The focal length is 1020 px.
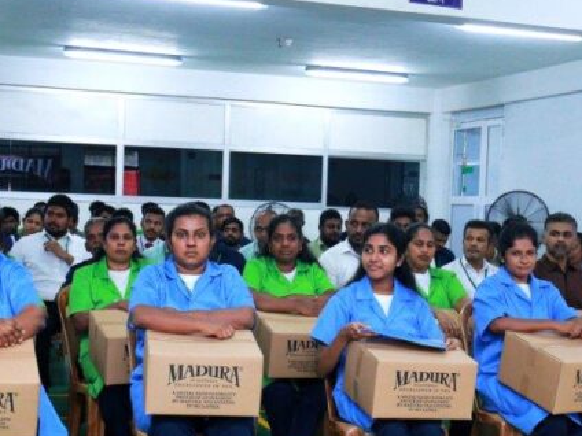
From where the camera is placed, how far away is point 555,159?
11.1 metres

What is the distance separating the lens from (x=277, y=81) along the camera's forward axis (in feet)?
41.5

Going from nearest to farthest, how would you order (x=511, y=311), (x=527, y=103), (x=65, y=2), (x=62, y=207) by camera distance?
(x=511, y=311), (x=62, y=207), (x=65, y=2), (x=527, y=103)

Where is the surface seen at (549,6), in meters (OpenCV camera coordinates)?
(1.93, -1.57, 7.70)

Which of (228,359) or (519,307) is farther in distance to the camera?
(519,307)

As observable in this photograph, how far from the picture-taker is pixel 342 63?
11.5 meters

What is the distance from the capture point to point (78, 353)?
4867 millimetres

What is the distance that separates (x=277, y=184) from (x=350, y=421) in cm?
911

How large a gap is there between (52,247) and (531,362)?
143 inches

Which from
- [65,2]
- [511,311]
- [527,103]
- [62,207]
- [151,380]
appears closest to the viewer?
[151,380]

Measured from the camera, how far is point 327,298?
5.05m

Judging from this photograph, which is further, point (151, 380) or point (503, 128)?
point (503, 128)

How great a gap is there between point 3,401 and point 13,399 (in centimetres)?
3

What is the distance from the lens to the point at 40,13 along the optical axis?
904cm

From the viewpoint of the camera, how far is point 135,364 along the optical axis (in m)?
3.95

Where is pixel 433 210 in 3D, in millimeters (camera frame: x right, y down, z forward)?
(1857, -92, 13347)

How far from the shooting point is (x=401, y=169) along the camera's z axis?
13631mm

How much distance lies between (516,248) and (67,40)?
7.15m

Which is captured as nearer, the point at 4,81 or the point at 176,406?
the point at 176,406

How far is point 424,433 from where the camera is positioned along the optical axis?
380 cm

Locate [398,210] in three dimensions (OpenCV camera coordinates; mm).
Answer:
(680, -44, 6449)

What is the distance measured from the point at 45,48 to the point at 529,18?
556 centimetres

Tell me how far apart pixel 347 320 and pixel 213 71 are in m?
8.64
